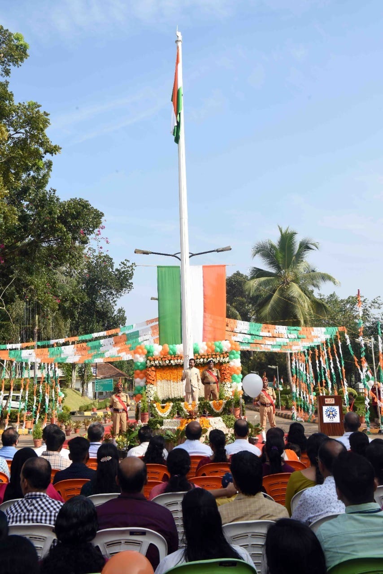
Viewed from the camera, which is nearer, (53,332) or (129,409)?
(53,332)

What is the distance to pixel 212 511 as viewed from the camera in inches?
114

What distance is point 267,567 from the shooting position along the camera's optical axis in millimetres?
2414

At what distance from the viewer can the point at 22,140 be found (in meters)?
18.8

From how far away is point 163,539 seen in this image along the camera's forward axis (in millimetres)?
3275

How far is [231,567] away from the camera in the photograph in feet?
8.16

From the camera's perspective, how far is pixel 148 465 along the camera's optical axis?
6102 millimetres

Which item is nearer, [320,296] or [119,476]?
[119,476]

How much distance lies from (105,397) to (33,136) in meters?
47.5

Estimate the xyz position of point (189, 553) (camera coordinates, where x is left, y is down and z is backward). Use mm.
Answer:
(13, 1362, -2814)

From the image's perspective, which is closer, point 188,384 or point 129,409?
point 188,384

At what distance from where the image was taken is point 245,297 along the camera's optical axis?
5544 cm

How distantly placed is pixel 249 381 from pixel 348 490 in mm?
13193

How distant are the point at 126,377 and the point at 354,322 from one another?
28896 millimetres

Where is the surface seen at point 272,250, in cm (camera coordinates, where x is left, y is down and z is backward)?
(-500, -226, -3397)

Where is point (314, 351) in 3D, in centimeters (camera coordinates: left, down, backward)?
(-706, 373, -3164)

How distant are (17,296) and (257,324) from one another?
10.4 m

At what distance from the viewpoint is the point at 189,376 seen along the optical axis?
1658 centimetres

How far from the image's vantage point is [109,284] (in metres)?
44.1

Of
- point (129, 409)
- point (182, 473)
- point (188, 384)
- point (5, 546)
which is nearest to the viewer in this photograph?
point (5, 546)

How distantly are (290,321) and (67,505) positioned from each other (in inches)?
1141

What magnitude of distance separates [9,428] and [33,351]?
530 inches

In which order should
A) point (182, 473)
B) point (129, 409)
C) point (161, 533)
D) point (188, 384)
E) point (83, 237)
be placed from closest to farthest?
point (161, 533), point (182, 473), point (188, 384), point (83, 237), point (129, 409)
